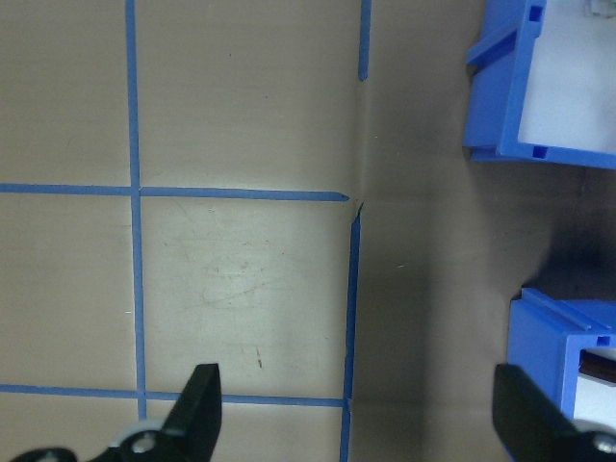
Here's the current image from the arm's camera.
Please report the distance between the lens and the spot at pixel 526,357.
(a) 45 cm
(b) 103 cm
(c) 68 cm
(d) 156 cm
a
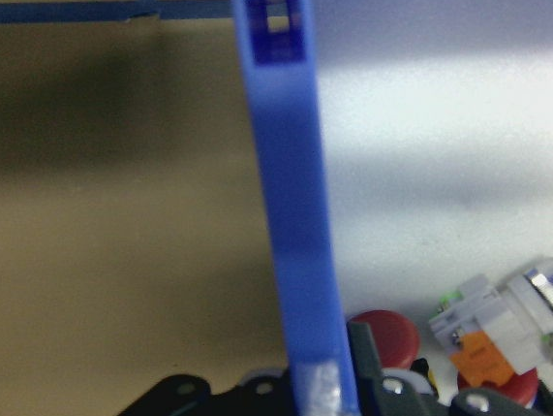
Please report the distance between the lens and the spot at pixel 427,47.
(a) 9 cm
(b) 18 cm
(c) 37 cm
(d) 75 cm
b
